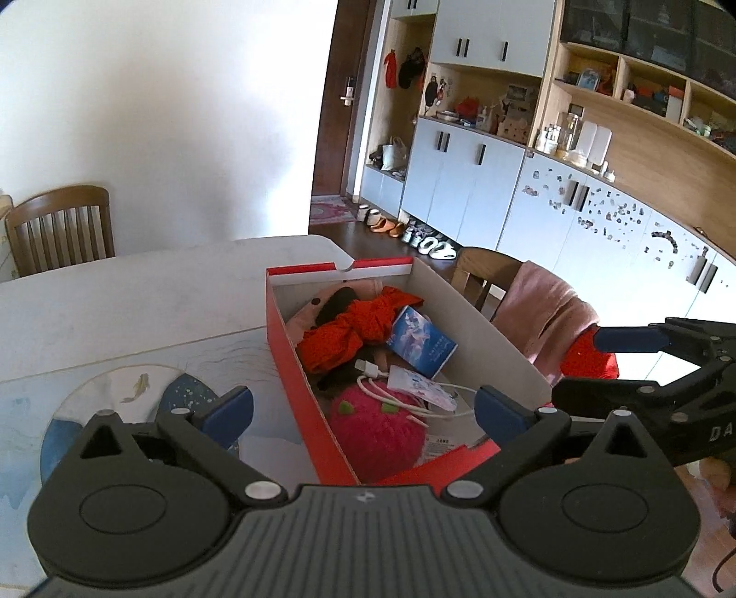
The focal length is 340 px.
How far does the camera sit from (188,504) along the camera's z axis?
0.05 m

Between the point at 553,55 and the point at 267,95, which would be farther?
the point at 553,55

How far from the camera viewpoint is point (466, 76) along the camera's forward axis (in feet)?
7.25

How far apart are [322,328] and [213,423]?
24.4 centimetres

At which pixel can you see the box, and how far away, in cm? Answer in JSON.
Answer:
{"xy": [295, 368], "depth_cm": 30.0}

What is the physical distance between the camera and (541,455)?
0.07 meters

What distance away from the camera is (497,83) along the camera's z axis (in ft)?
6.64

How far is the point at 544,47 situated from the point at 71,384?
240.0cm

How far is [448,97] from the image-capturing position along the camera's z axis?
7.734ft

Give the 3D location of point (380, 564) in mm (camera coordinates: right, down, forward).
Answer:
(3, 39, 42)

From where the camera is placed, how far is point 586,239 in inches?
60.95

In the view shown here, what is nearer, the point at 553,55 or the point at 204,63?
the point at 204,63

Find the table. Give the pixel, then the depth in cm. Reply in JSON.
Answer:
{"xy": [138, 295], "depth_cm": 48.5}

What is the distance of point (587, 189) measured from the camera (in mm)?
1479

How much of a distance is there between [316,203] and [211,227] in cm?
192.4

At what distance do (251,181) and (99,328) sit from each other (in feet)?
3.41

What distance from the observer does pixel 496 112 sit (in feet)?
6.88

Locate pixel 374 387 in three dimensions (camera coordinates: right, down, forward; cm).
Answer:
(1.1, 7.6, 31.9)
